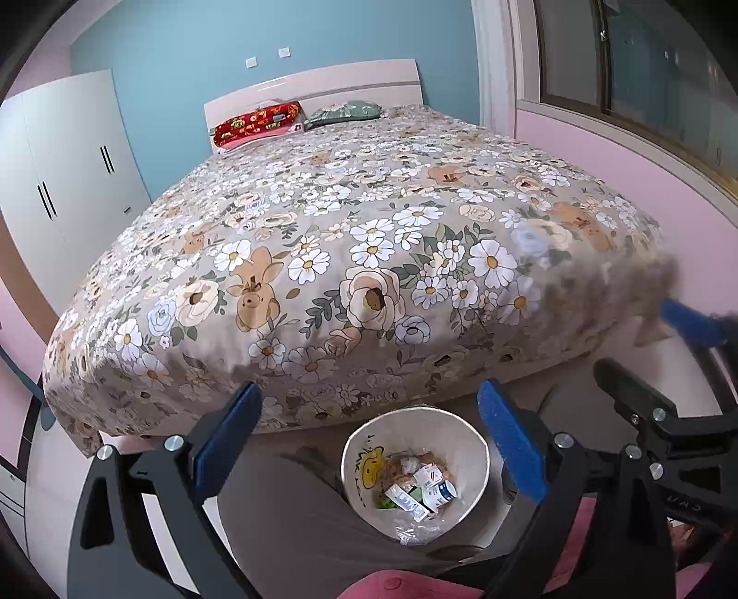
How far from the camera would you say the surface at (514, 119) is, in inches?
Approx. 64.1 inches.
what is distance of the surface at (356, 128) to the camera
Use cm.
Approx. 138.2 centimeters.
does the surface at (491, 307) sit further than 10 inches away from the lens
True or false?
True.
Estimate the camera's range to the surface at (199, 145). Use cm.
Approx. 185.1 centimeters.
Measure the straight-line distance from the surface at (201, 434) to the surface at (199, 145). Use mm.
Approx. 2730 millimeters.
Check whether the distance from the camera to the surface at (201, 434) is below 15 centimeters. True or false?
True.
